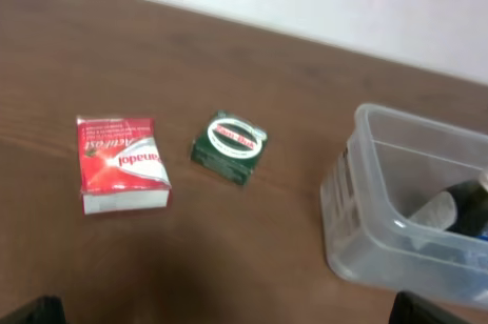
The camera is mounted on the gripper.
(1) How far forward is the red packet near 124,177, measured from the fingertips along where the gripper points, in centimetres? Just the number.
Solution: 17.5
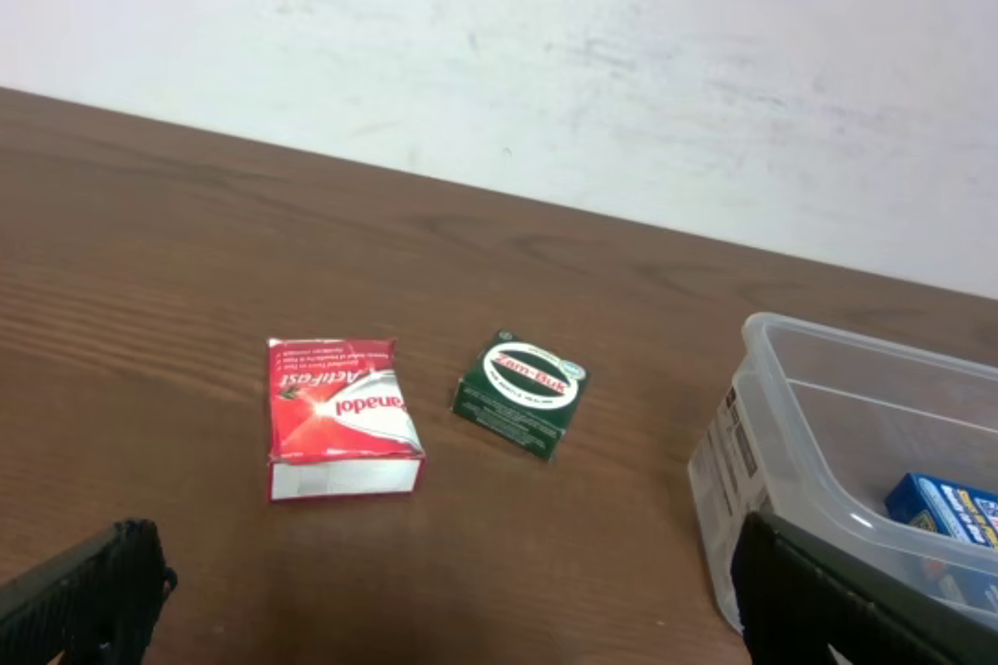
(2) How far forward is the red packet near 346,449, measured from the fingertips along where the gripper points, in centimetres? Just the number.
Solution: 14.6
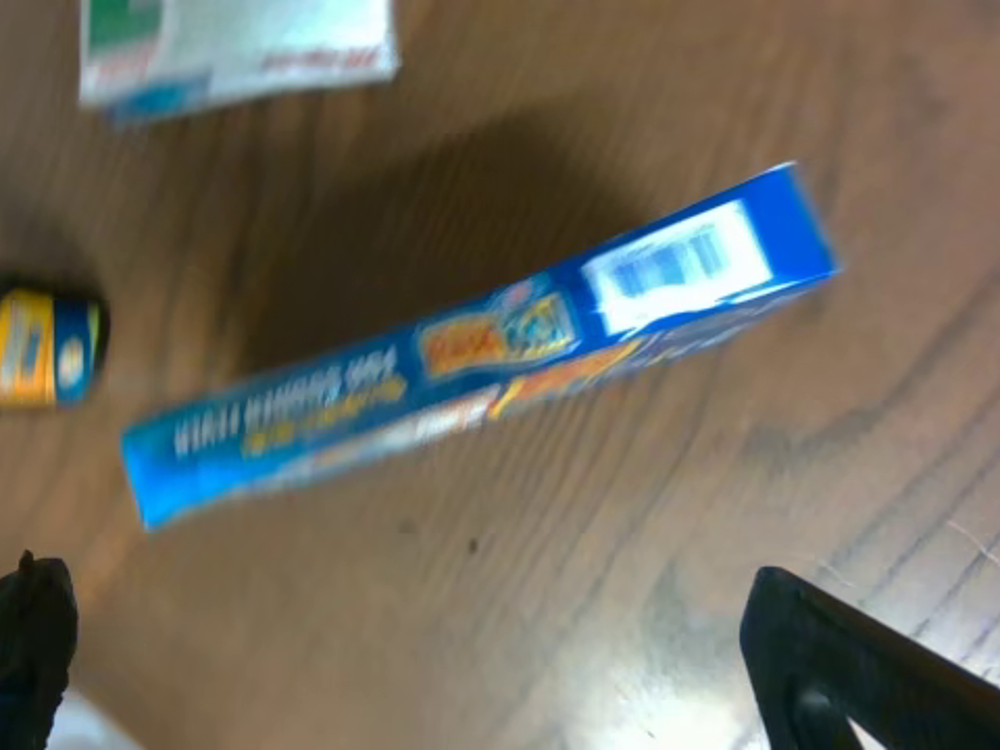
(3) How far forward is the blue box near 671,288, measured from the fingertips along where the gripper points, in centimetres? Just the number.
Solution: 6.5
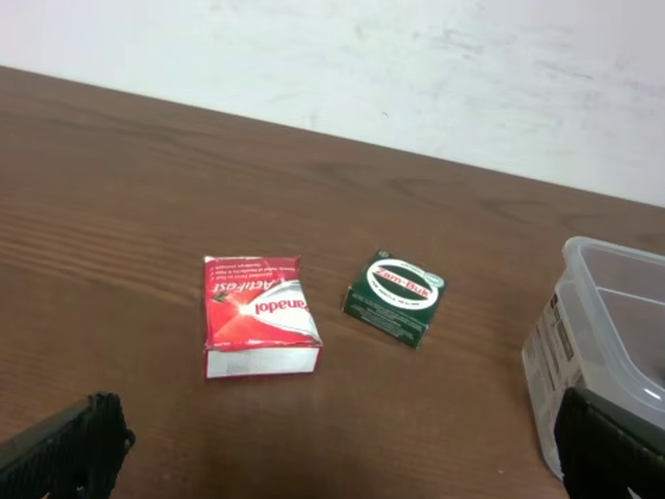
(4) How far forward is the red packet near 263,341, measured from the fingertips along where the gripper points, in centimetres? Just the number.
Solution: 14.6
